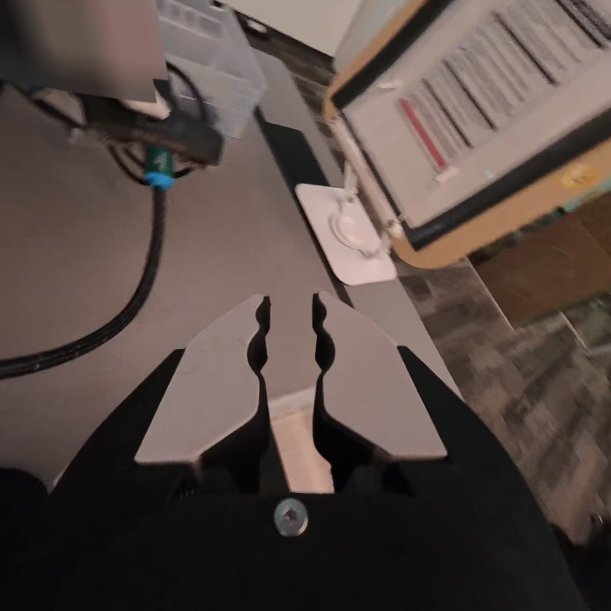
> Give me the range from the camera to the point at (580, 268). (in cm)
about 207.2cm
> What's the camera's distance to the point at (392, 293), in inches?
about 22.3in
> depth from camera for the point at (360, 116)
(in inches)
about 17.1in
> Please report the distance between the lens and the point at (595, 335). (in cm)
about 349.2cm
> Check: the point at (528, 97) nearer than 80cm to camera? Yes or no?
yes
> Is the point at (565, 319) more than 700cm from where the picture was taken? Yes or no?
no
